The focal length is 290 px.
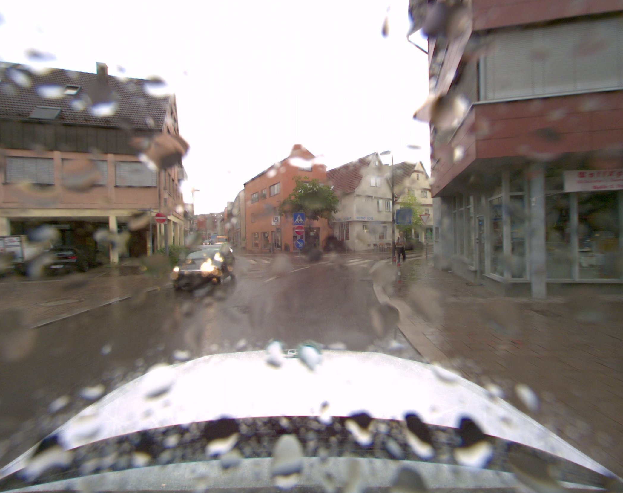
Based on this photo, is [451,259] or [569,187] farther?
[451,259]

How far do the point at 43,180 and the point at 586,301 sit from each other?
78.4ft

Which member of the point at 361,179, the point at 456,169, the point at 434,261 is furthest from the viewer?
the point at 361,179

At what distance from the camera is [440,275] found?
1187 centimetres

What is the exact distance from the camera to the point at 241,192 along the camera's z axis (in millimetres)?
49400

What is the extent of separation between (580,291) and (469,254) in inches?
150

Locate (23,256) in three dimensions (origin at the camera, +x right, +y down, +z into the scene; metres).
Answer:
(-14.33, 0.47, 13.35)

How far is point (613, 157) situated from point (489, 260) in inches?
138

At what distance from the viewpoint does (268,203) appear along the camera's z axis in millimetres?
37232

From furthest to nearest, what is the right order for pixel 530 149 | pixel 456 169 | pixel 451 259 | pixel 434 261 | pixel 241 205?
pixel 241 205 > pixel 434 261 > pixel 451 259 > pixel 456 169 > pixel 530 149

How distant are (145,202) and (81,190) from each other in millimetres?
3608

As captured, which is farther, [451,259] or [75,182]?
[75,182]

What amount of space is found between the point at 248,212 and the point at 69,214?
28.8 meters

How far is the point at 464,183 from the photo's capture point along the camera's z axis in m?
10.2

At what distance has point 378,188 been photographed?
35642 mm

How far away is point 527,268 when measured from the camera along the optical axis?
7.64 metres

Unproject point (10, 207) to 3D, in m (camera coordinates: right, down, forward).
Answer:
(-16.92, -2.13, 14.97)

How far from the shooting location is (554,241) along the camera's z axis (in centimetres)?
764

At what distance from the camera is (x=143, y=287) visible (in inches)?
407

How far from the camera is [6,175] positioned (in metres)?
14.9

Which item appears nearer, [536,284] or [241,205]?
[536,284]

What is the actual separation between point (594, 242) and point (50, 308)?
546 inches

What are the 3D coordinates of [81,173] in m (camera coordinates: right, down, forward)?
(-13.78, -4.28, 16.21)
